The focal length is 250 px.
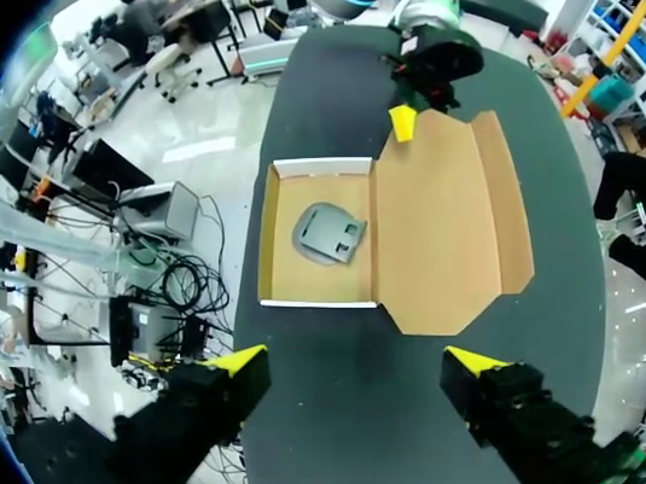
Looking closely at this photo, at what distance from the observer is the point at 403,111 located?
0.26m

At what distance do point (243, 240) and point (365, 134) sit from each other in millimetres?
826

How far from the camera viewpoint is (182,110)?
5.164ft

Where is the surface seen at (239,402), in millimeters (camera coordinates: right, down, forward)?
(-37, 66, 87)

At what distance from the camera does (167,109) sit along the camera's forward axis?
162.6 cm

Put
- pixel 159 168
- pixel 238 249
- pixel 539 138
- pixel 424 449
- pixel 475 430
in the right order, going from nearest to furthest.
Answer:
1. pixel 475 430
2. pixel 424 449
3. pixel 539 138
4. pixel 238 249
5. pixel 159 168

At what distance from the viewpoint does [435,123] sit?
0.897 feet

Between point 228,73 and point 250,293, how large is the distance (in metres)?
1.92

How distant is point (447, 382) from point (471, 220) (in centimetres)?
19.4

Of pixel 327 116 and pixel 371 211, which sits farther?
pixel 327 116

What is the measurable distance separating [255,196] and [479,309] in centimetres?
34.5

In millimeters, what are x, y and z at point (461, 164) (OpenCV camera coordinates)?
(156, -91, 249)

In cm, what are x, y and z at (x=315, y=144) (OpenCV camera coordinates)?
(-1.5, -16.1, 39.7)

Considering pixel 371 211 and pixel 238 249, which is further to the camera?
pixel 238 249

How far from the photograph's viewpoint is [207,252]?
1.08 metres

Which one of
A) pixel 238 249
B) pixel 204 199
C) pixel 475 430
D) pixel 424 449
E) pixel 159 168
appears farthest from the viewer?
pixel 159 168

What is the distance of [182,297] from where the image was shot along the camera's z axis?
1018 mm

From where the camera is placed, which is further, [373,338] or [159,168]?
[159,168]

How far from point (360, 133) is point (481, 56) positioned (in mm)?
237

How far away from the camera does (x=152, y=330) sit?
819 millimetres

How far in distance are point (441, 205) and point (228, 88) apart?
1.91 metres

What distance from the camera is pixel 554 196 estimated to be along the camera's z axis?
32.8cm

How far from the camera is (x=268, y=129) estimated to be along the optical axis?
0.42 meters
